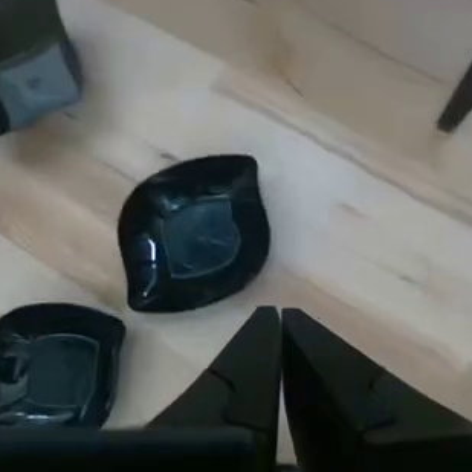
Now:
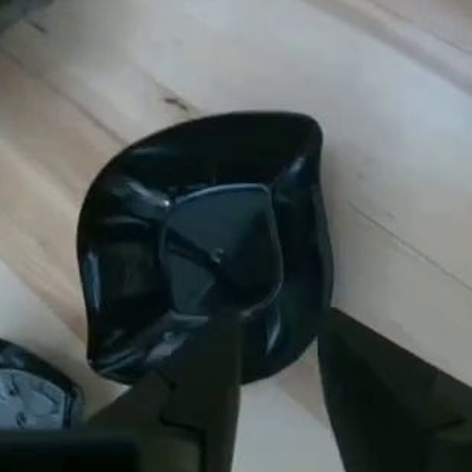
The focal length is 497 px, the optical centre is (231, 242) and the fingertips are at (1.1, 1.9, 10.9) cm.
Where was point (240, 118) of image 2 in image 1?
[214, 158]
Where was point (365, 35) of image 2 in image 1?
[270, 120]
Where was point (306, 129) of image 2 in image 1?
[250, 162]
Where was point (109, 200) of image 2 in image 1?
[143, 207]
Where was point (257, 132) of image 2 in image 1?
[224, 165]
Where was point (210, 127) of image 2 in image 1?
[196, 164]
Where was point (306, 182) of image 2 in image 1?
[254, 186]
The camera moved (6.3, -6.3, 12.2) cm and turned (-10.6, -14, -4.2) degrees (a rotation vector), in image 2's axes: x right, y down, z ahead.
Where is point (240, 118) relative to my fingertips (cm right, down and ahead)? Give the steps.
Match in image 1: (214, 158)
Lens distortion: small
With the camera's turn undone = (214, 158) rotated by (10.6, 14, 4.2) degrees = (350, 59)
Shift in x = 350 - 240 = 110 px
Pixels from centre = 350 - 231 = 119 px
Depth = (focal length × move right - pixels from centre × move ahead) / shift = (497 × 6.3 - 119 × 12.2) / 110 = (3131.1 - 1451.8) / 110 = 1679.3 / 110 = 15.3 cm
Right of the camera = (x - centre x) × depth / focal length = (240 - 231) × 15.3 / 497 = 0.3 cm
Down from the camera = (y - centre y) × depth / focal length = (118 - 242) × 15.3 / 497 = -3.8 cm
From the fingertips = (right, down, depth) - fingertips = (0.3, -3.8, 15.3) - (1.1, 1.9, 10.9) = (-0.8, -5.7, 4.4) cm
Would closing now pinch that exact spot? no
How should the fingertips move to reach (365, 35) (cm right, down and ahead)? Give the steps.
Match in image 1: (270, 120)
Lens distortion: small
With the camera's turn undone = (270, 120) rotated by (10.6, 14, 4.2) degrees = (419, 15)
Shift in x = 419 - 365 = 54 px
Pixels from centre = 419 - 231 = 188 px
Depth = (focal length × move right - pixels from centre × move ahead) / shift = (497 × 6.3 - 188 × 12.2) / 54 = (3131.1 - 2293.6) / 54 = 837.5 / 54 = 15.5 cm
Right of the camera = (x - centre x) × depth / focal length = (365 - 231) × 15.5 / 497 = 4.2 cm
Down from the camera = (y - centre y) × depth / focal length = (35 - 242) × 15.5 / 497 = -6.5 cm
From the fingertips = (right, down, depth) - fingertips = (4.2, -6.5, 15.5) - (1.1, 1.9, 10.9) = (3.1, -8.4, 4.6) cm
Would closing now pinch that exact spot? no
